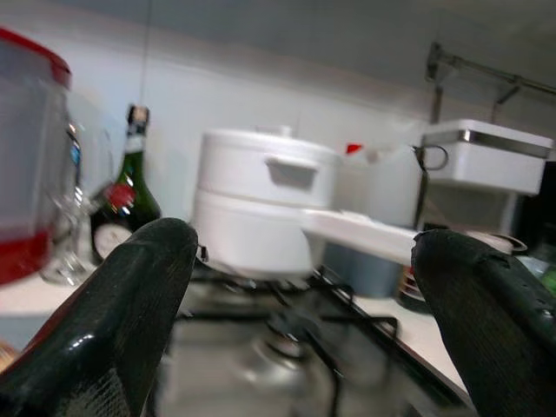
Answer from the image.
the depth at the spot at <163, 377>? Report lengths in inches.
10.2 inches
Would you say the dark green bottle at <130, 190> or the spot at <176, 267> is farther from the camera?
the dark green bottle at <130, 190>
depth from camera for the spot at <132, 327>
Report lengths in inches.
2.4 inches
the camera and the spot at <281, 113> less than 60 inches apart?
yes
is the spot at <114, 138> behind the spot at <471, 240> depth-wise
yes
